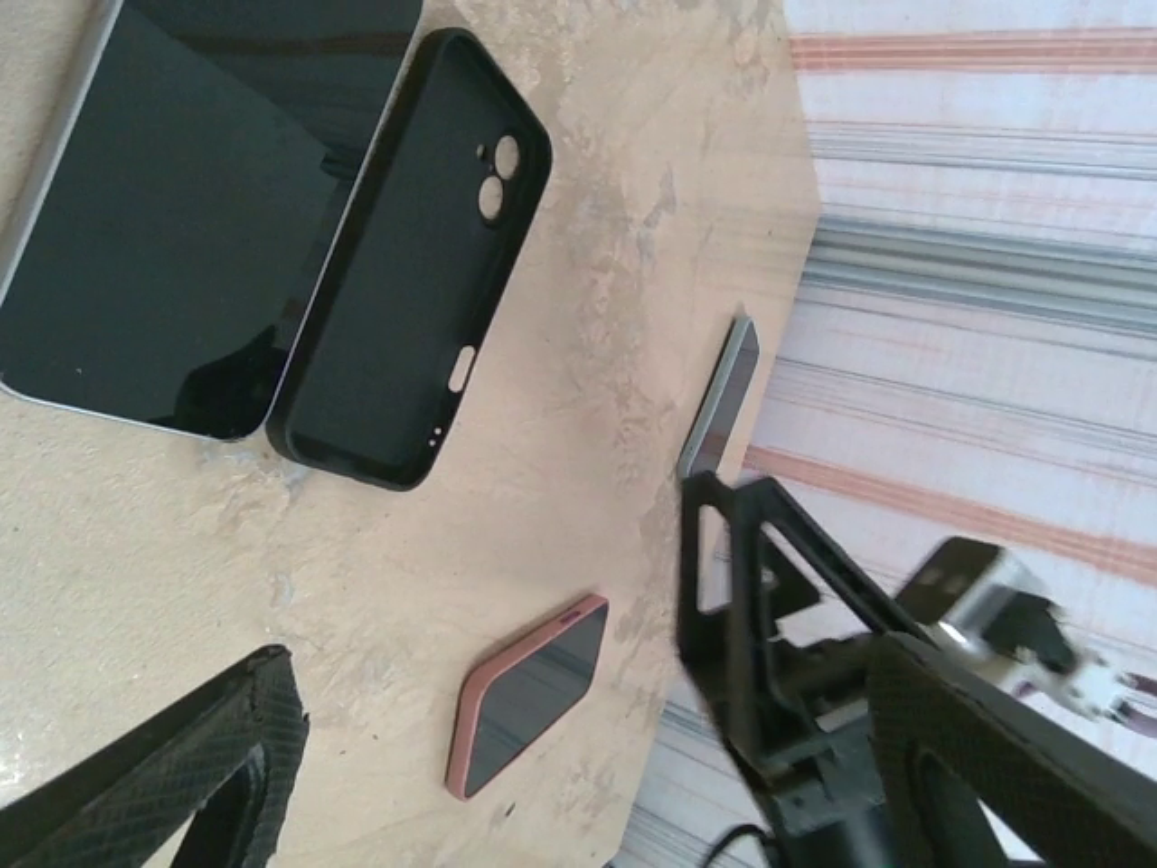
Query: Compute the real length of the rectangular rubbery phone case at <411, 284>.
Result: 152 millimetres
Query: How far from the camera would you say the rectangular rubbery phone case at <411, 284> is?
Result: 243 millimetres
